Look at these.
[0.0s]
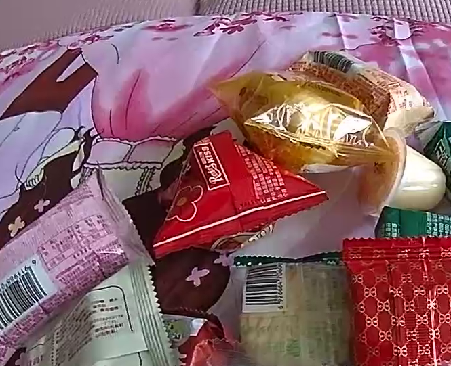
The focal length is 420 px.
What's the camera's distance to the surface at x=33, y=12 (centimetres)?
It's about 58.4 centimeters away.
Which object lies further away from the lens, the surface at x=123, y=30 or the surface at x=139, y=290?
Looks like the surface at x=123, y=30.
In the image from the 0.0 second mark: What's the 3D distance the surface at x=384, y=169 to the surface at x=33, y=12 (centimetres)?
~61.7 centimeters
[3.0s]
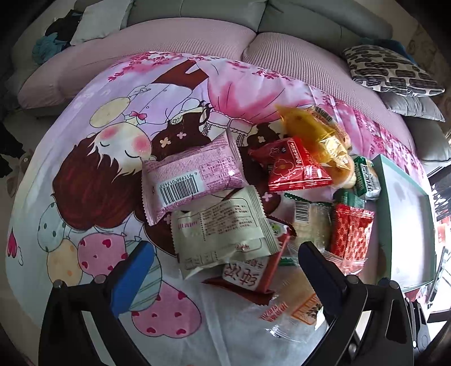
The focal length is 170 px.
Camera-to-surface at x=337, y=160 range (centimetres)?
The camera is 16.6 centimeters from the surface at x=337, y=160.
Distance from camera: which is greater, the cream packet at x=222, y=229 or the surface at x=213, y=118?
The surface at x=213, y=118 sits farther back.
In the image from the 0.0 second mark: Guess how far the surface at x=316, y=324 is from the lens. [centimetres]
Close to 15.7 centimeters.
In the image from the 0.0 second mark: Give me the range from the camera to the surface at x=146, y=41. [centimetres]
That's 38.6 centimeters.
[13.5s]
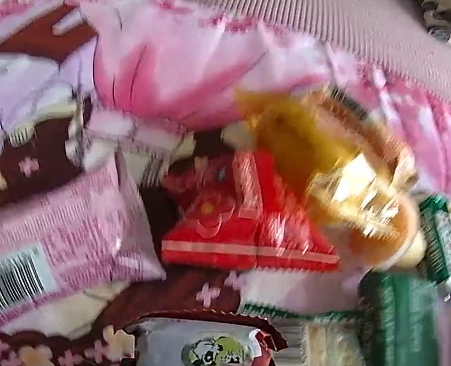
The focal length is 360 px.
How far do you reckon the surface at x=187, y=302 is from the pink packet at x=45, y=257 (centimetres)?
Around 7.0 centimeters, point to point.
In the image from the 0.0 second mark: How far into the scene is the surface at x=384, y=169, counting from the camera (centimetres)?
It's 19.9 centimeters away.
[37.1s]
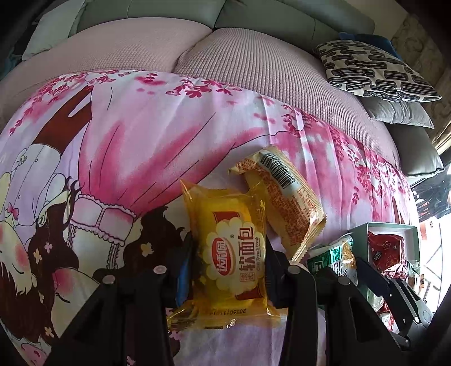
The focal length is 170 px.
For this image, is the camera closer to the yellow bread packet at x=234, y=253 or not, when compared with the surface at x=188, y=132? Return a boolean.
true
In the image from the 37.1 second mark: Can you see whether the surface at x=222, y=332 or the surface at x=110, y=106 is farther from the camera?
The more distant is the surface at x=110, y=106.
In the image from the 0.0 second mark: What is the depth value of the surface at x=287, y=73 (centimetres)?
Its depth is about 26.6 centimeters.
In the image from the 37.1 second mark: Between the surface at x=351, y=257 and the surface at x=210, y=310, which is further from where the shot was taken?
It would be the surface at x=351, y=257.
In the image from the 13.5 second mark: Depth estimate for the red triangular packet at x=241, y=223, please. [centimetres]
Around 14.0 centimeters.
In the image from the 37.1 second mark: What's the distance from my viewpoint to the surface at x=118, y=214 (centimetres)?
Its depth is about 11.8 centimeters.
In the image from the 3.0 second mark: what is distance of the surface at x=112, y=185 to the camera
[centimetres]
Around 16.3 centimeters.
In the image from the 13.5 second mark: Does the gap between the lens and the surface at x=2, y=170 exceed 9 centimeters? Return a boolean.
true
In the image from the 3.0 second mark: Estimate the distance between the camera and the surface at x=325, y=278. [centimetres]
Its depth is about 6.9 centimeters.
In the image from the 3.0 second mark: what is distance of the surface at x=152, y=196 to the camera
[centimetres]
The camera is 14.8 centimeters from the surface at x=152, y=196.
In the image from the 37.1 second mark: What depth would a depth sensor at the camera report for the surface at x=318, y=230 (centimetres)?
The depth is 13.2 centimeters.
